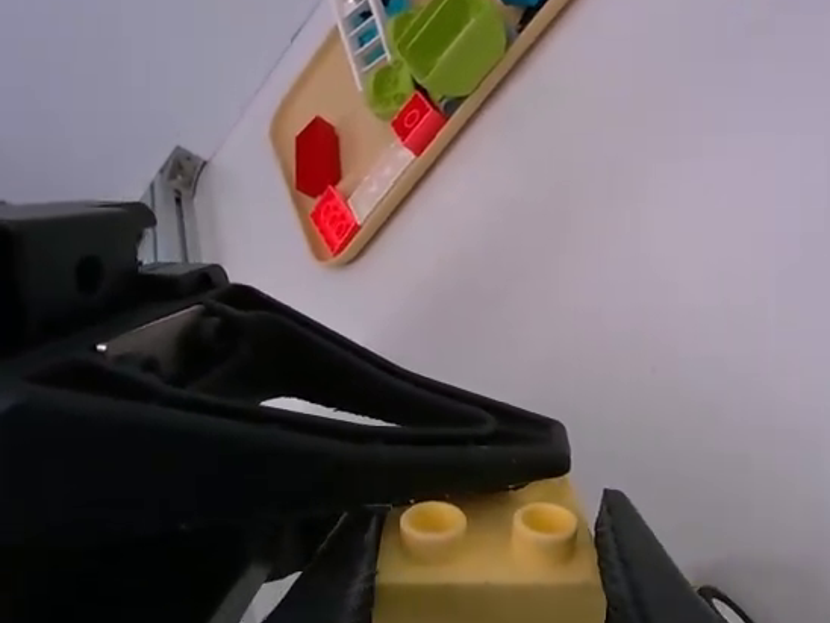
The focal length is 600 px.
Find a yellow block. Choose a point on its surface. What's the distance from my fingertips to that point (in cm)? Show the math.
Where the fingertips would meet: at (490, 529), depth: about 9.5 cm
Yellow block: at (488, 617), depth: about 7.8 cm
Ahead = object depth - fingertip depth = 7.8 - 9.5 = -1.7 cm
Right of the fingertips: about 0.0 cm
Down from the fingertips: about 0.5 cm
Total distance = sqrt(ahead^2 + right^2 + down^2) = sqrt((-1.7)^2 + 0.0^2 + 0.5^2) = 1.8 cm
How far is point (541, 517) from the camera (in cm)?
8.4
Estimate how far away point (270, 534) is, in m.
0.118
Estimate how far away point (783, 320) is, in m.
0.226
